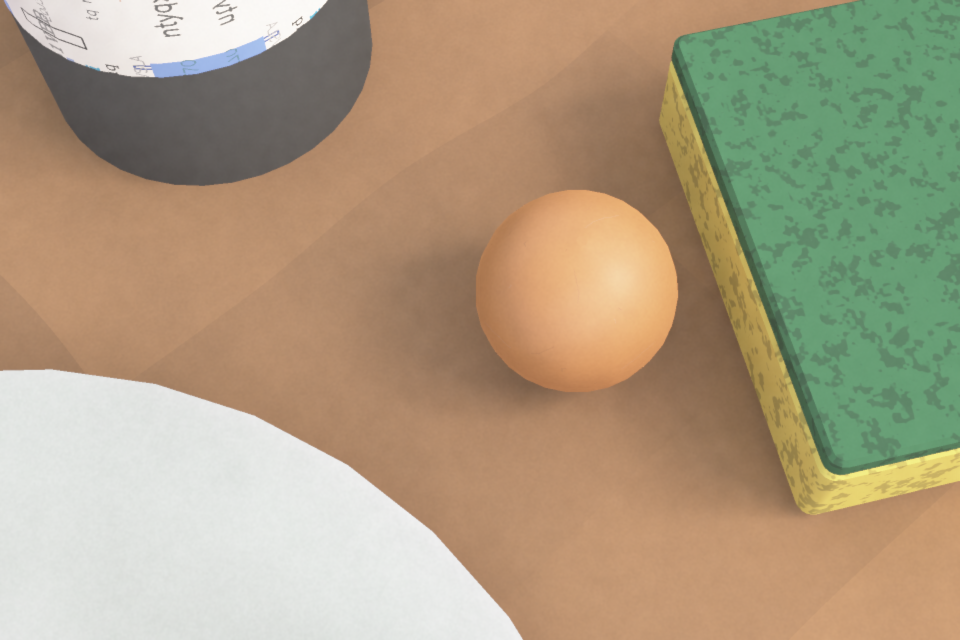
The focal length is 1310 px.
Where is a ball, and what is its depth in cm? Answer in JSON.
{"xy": [576, 291], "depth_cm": 23.8}
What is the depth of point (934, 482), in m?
0.255
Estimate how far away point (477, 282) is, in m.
0.255
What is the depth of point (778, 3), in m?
0.315
